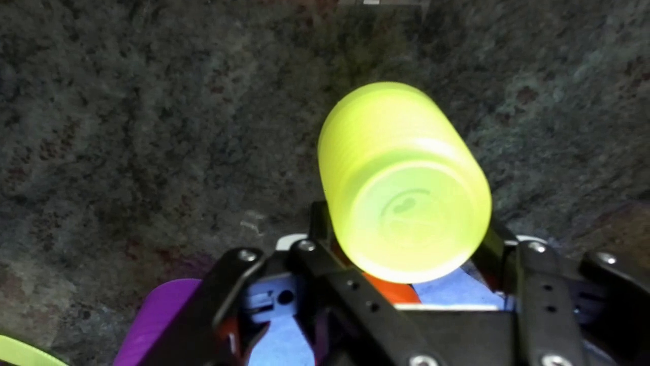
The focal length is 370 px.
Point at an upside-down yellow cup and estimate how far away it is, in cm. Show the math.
Pixel: (406, 185)
Edges: (332, 224), (464, 142)
Size in the image = √((464 - 332)² + (224 - 142)²) = 155 px
Real size ≈ 5.5 cm
Distance from the camera = focal length · real size / size in the image = 370 · 5.5 / 155 = 13.1 cm
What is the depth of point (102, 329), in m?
0.259
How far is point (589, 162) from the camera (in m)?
0.212
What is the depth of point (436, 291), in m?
0.246
